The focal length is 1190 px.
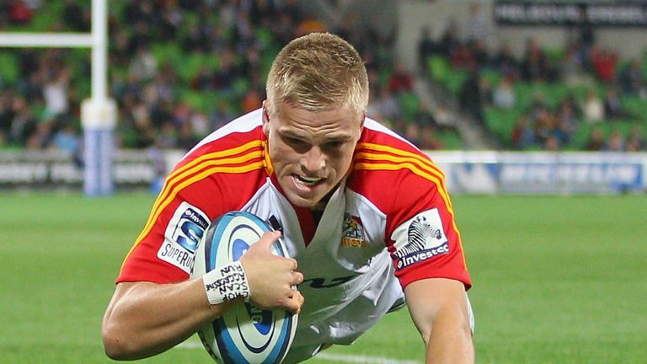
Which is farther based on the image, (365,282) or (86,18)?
(86,18)

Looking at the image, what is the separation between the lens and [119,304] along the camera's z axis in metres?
3.57

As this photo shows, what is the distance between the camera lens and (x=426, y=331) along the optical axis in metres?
3.53

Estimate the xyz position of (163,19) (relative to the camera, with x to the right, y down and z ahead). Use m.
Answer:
(-3.17, -3.22, 23.70)

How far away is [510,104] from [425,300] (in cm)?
2156

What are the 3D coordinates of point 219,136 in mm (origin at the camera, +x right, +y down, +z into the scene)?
(-339, -150, 3885)

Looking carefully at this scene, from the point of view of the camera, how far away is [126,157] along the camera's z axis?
19484 mm

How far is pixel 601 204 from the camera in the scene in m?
18.3

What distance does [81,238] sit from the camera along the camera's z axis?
479 inches

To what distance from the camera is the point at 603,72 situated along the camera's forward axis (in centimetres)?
2636

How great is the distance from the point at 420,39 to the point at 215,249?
22.7 metres

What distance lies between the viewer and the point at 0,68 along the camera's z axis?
21891 mm

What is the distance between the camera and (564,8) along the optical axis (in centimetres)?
2678

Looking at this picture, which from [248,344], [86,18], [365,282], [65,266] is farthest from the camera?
[86,18]

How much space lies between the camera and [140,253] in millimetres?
3658

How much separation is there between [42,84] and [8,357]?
53.3ft

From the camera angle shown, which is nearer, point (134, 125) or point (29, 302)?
point (29, 302)

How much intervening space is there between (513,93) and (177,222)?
21.9 meters

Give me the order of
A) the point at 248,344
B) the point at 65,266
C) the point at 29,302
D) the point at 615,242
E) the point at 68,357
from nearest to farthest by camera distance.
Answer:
the point at 248,344 → the point at 68,357 → the point at 29,302 → the point at 65,266 → the point at 615,242

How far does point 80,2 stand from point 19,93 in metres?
2.82

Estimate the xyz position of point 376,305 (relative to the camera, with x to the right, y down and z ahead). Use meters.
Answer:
(0.20, 0.47, 4.55)

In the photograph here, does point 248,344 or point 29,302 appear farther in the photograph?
point 29,302

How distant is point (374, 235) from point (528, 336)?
8.39 feet
